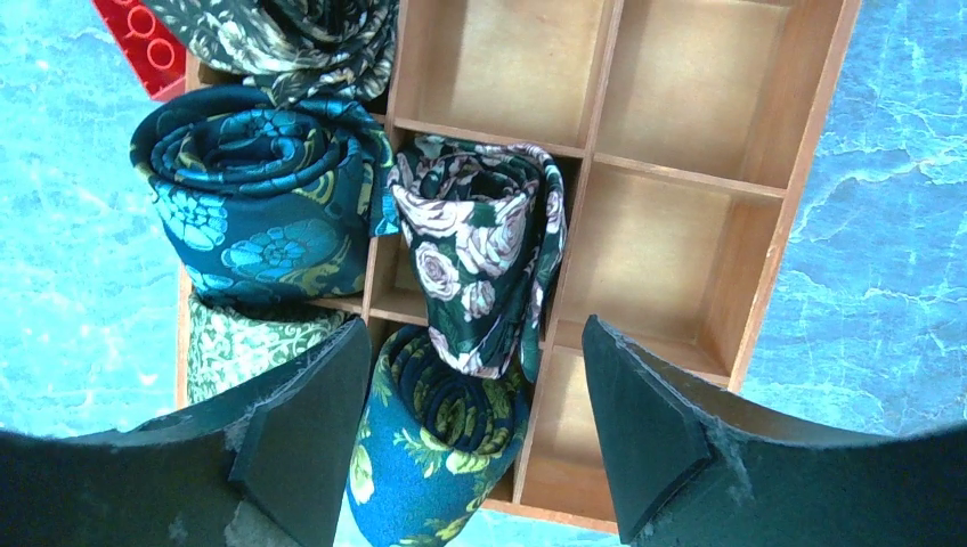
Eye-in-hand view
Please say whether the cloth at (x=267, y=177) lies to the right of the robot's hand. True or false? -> false
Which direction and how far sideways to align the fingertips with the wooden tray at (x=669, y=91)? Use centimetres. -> right: 9.2 cm
